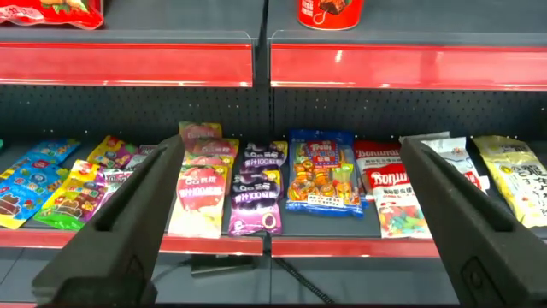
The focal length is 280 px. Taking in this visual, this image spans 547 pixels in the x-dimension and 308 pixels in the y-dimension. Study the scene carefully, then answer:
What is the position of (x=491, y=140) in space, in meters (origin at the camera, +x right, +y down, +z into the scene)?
(0.578, -0.052, 0.729)

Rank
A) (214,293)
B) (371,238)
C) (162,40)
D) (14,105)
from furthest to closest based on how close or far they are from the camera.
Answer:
(214,293)
(14,105)
(371,238)
(162,40)

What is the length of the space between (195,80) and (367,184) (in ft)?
1.535

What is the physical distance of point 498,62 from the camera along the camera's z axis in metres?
0.265

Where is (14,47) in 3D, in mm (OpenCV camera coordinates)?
(-254, -113, 279)

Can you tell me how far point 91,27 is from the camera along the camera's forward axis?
286 millimetres

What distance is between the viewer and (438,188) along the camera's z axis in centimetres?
9.8

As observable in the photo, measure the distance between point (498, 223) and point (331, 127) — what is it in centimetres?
65.5

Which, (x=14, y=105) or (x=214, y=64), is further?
(x=14, y=105)

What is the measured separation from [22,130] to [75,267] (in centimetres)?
92.8

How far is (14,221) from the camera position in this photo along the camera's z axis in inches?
24.76

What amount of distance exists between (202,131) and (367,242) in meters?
0.473

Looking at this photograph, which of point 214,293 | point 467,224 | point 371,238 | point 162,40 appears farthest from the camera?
point 214,293

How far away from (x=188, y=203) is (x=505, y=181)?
70.7cm

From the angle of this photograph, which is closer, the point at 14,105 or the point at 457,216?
the point at 457,216

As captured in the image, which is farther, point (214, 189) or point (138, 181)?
point (214, 189)

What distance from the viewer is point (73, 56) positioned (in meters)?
0.280

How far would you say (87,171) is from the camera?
0.665 metres

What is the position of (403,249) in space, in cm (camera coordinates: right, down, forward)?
(27.2, 18.1, 57.1)

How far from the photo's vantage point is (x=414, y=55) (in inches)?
10.38

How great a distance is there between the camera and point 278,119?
0.701 metres

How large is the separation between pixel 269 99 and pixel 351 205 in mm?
303

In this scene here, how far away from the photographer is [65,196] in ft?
2.072
